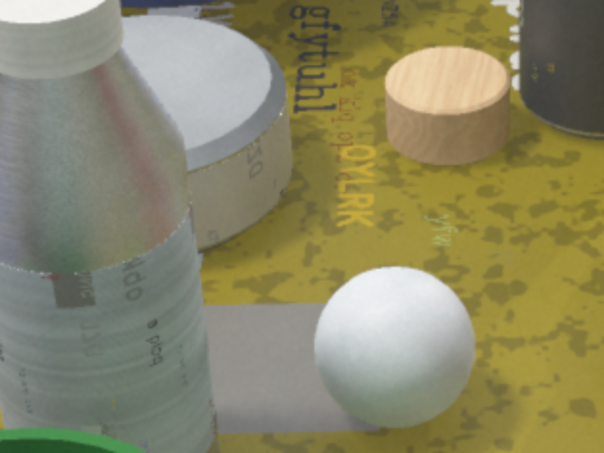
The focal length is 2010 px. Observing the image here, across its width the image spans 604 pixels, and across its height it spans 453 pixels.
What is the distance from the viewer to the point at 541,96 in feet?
1.97

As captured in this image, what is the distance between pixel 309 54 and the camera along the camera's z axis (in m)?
0.65

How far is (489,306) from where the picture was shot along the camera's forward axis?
541 mm

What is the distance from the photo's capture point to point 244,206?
56.4cm

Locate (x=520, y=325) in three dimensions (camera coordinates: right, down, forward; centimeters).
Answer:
(5.8, 2.6, 53.4)

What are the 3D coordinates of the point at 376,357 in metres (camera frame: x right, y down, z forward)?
(0.018, 0.031, 0.479)

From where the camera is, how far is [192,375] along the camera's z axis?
0.46 m

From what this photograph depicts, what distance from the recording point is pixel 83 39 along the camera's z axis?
41.0 cm

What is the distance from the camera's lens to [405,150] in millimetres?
599

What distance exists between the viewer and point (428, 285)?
489 millimetres

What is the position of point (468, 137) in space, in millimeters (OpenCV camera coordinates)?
(49, -26, 590)

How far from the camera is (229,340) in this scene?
536 mm
